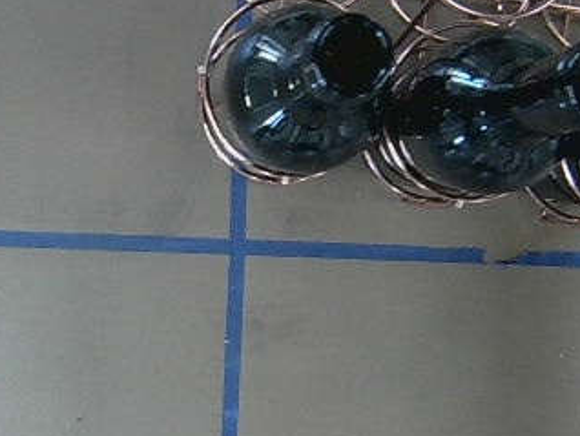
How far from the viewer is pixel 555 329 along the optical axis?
53.6cm

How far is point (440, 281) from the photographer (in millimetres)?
528

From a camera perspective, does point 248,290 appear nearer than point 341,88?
No

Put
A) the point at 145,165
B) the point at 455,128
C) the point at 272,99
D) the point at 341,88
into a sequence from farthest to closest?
the point at 145,165 > the point at 455,128 > the point at 272,99 > the point at 341,88

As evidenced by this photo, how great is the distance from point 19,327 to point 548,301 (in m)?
0.328

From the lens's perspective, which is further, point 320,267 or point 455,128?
point 320,267

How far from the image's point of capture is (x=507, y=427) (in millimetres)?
533

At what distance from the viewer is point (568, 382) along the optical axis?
53.7 centimetres

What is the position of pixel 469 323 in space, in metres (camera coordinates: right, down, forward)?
(0.112, 0.066, 0.530)

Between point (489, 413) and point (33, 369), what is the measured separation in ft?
0.935

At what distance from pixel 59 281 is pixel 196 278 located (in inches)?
3.25

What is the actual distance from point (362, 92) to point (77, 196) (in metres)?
0.283

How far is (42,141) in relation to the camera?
50.1 cm

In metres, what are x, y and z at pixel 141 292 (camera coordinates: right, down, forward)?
(-0.091, 0.046, 0.508)

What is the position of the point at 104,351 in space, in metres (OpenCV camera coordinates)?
(-0.113, 0.081, 0.506)

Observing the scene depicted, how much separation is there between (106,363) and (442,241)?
0.220 metres

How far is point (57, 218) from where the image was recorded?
502 millimetres

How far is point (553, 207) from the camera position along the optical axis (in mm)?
478

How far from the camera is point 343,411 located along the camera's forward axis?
0.522m

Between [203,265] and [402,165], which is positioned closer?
[402,165]

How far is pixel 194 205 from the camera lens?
51.1cm

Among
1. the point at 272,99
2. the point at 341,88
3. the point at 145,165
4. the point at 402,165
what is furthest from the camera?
the point at 145,165

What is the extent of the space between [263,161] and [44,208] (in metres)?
0.194
